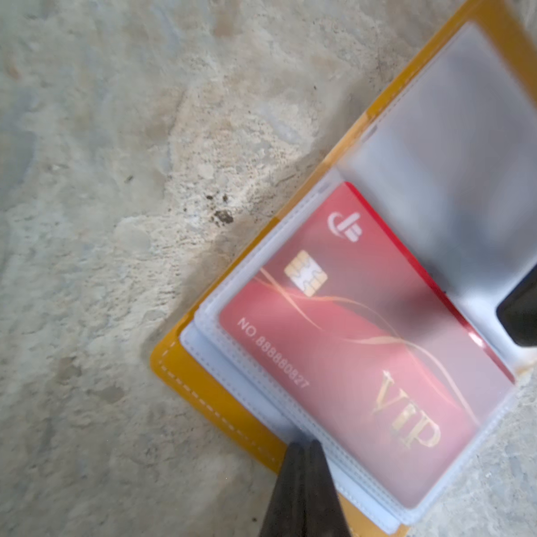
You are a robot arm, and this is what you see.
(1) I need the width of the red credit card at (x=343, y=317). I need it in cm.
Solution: That'd be about 5.4 centimetres.
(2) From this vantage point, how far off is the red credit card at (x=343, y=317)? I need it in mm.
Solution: It's about 90 millimetres away.
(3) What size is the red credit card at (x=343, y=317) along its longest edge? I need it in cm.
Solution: Approximately 8.5 centimetres.
